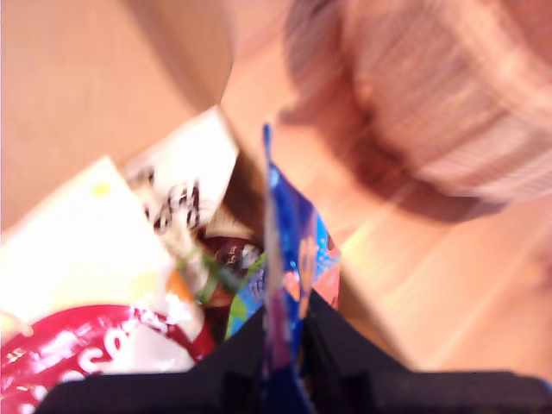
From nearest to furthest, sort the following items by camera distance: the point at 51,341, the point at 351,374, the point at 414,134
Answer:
1. the point at 351,374
2. the point at 51,341
3. the point at 414,134

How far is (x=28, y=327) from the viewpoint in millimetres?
143

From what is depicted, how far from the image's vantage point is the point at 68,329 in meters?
0.146

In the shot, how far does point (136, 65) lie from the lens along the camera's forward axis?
250mm

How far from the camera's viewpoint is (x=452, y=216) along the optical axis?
26.4 cm

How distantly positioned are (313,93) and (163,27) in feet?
0.352

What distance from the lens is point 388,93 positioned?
23.5cm

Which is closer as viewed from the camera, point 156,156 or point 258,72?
point 156,156

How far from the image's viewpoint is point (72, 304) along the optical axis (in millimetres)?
149

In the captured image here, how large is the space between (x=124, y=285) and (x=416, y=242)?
18.1 centimetres

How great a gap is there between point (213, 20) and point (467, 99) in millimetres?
171

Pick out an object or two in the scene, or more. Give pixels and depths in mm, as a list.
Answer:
- blue bag (290, 276): 87 mm

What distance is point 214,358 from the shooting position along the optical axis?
8.5cm

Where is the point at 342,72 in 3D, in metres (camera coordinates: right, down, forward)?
(0.042, -0.096, 0.271)

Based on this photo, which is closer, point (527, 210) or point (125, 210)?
point (125, 210)

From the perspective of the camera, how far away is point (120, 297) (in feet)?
0.505

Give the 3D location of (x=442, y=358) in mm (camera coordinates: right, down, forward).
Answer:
(100, 91, 244)

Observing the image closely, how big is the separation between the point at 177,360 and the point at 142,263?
0.041 m
